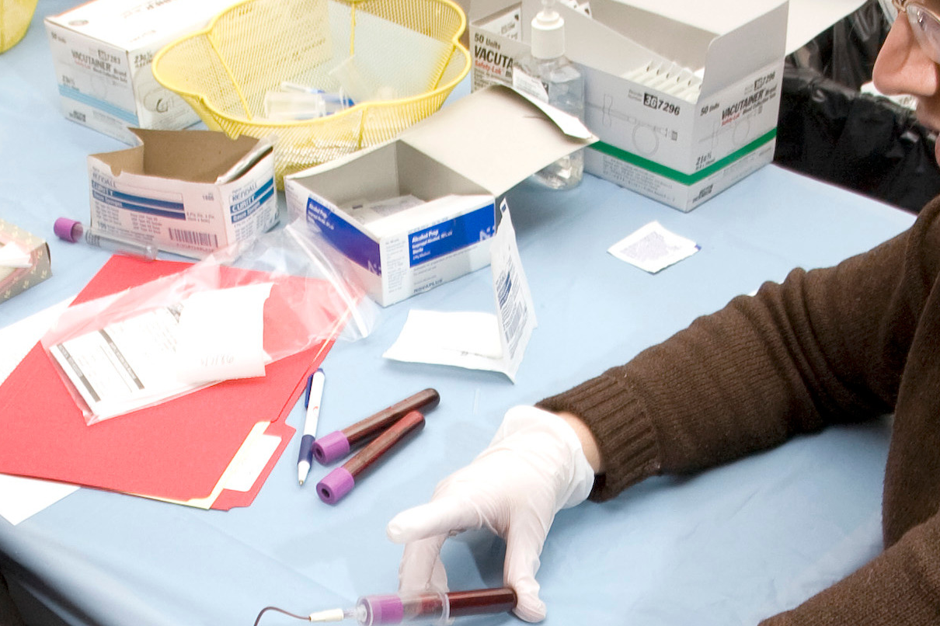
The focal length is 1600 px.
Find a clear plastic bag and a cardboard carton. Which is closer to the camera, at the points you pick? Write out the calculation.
Clear plastic bag: pixel (205, 324), depth ≈ 101.3 cm
Cardboard carton: pixel (673, 44), depth ≈ 118.7 cm
Compare the depths: 101.3 < 118.7
Closer to the camera: clear plastic bag
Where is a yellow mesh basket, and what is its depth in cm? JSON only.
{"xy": [322, 61], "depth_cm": 131.4}
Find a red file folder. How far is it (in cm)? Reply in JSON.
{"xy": [145, 436], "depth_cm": 96.3}
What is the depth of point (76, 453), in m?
0.954
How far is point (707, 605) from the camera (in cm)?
84.8
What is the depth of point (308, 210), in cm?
111.1
